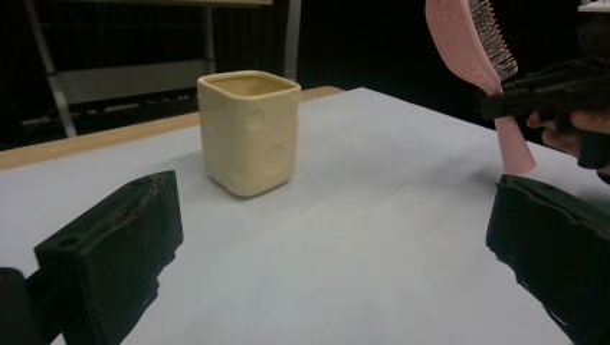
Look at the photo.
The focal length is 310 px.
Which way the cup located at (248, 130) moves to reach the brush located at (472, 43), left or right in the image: right.
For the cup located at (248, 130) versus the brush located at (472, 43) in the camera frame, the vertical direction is down.
